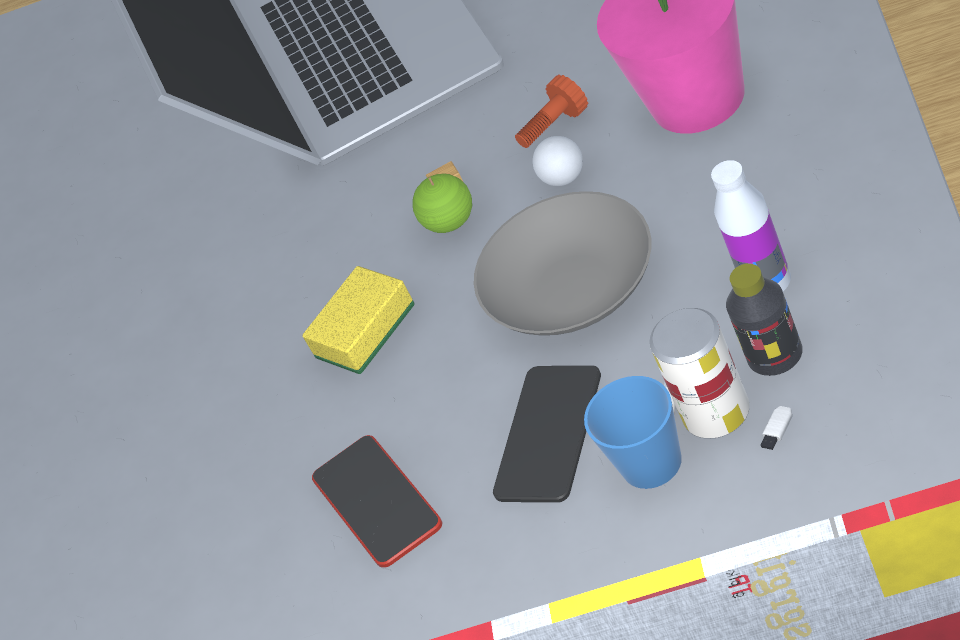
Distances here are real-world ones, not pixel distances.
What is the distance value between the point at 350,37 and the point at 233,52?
139mm

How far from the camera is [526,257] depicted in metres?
2.418

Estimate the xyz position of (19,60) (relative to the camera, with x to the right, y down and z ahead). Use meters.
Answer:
(-0.584, -0.329, 2.959)

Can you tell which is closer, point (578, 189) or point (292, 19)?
point (578, 189)

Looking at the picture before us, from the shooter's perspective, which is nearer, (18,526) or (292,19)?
(18,526)

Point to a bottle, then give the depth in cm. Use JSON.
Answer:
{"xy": [762, 322], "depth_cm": 216.7}

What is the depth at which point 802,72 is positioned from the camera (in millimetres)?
2476

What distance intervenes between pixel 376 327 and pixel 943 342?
22.98 inches

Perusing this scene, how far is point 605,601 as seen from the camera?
6.065ft

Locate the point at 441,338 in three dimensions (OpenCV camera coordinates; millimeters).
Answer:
(-40, 19, 2400)

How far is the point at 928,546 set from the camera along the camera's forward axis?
1.837 meters

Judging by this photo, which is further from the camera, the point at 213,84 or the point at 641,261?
the point at 213,84

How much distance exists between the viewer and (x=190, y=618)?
7.442 feet

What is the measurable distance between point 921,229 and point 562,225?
1.228ft

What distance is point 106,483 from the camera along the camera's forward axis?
2424mm

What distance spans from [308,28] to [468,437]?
0.698m

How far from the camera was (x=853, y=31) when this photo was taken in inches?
98.06

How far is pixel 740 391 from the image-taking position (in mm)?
2177
